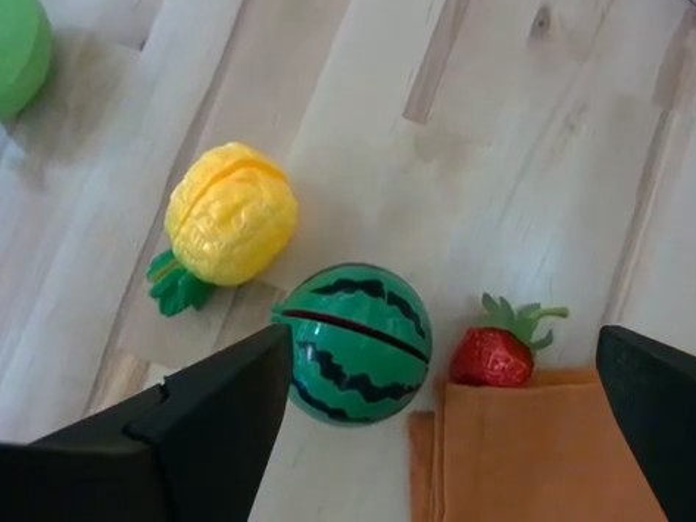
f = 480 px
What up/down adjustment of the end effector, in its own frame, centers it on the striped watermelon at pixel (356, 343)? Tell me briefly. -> Shift 1.1 inches down.
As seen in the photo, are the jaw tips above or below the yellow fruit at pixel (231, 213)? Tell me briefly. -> In the photo, the jaw tips are below the yellow fruit at pixel (231, 213).
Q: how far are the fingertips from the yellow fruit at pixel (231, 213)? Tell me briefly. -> About 4.4 inches straight-line.
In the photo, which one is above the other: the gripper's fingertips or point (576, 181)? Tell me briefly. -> In the photo, point (576, 181) is above the gripper's fingertips.
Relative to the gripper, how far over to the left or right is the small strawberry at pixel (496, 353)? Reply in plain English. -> 1.0 inches to the right to line up with the small strawberry at pixel (496, 353).
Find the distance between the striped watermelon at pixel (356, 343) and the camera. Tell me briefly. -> Roughly 6.5 inches.
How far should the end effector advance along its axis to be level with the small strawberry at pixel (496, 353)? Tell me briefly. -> It's 2.7 inches.
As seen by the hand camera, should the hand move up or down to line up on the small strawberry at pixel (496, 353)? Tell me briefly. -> Down, in the camera frame.
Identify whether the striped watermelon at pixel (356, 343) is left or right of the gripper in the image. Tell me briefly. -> For the striped watermelon at pixel (356, 343), it's left.
